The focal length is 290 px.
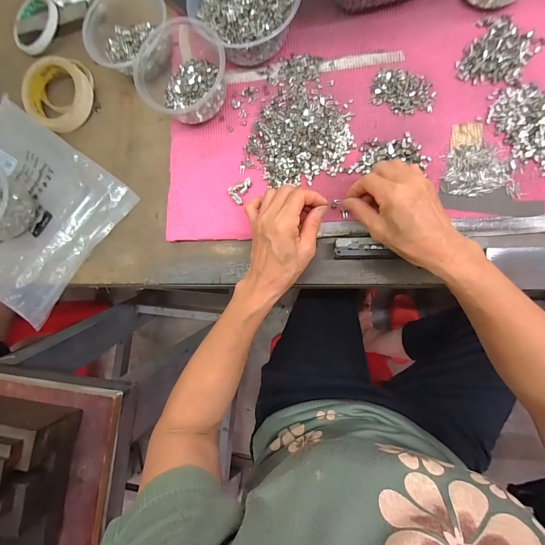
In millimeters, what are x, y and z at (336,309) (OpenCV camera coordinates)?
(130, 75, 595)

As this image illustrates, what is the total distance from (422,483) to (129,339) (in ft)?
3.095

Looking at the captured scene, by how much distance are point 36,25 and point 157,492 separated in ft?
2.227

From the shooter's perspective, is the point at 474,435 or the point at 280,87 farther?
the point at 474,435

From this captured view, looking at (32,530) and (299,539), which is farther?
(32,530)

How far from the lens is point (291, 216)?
30.9 cm

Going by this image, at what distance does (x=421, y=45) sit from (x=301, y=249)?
12.35 inches

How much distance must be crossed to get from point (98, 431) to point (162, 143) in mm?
431

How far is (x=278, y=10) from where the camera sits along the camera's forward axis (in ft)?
1.139

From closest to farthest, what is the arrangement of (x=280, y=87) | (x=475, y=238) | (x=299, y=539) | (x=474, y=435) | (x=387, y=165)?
1. (x=299, y=539)
2. (x=387, y=165)
3. (x=475, y=238)
4. (x=280, y=87)
5. (x=474, y=435)

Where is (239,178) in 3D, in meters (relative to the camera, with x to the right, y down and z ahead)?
(-0.044, -0.124, 0.389)

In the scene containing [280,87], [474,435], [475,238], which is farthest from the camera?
[474,435]

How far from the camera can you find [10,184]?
431mm

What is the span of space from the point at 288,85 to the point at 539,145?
31.0 centimetres

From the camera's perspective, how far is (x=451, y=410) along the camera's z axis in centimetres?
47.5

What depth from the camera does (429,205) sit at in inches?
10.93

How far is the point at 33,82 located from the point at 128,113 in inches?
5.56

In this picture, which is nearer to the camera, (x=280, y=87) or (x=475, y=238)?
(x=475, y=238)

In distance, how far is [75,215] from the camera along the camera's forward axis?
423mm

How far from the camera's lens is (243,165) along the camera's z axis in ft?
1.282

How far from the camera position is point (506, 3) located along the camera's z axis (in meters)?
0.358

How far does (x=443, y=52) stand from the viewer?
370 mm

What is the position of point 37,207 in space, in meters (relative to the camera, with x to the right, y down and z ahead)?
(-0.346, -0.096, 0.431)
